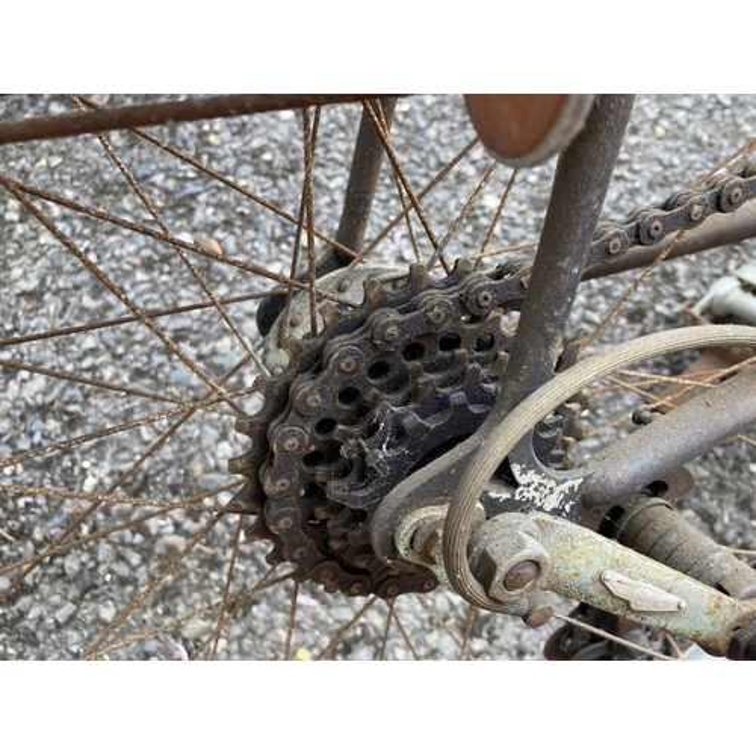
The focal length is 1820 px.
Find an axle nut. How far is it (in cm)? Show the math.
Location: (508, 557)
Opposite edges: (505, 513), (510, 601)
Apparent size = sqrt((510 - 505)^2 + (601 - 513)^2) = 88 px
Actual size ≈ 2.1 cm
Distance from the camera = focal length * actual size / apparent size = 1820 * 2.1 / 88 = 43.4 cm
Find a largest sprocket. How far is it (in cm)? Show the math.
Location: (374, 419)
Opposite edges: (271, 558), (516, 262)
Apparent size = sqrt((516 - 271)^2 + (558 - 262)^2) = 384 px
Actual size ≈ 10.1 cm
Distance from the camera = focal length * actual size / apparent size = 1820 * 10.1 / 384 = 47.9 cm
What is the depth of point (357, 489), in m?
0.482
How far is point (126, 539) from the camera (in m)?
0.657
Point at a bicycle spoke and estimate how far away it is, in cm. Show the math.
Location: (227, 180)
Opposite edges: (79, 96), (354, 253)
Apparent size = sqrt((354 - 79)^2 + (253 - 96)^2) = 317 px
Actual size ≈ 9.2 cm
Distance from the camera = focal length * actual size / apparent size = 1820 * 9.2 / 317 = 52.8 cm
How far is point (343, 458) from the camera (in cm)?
48.7
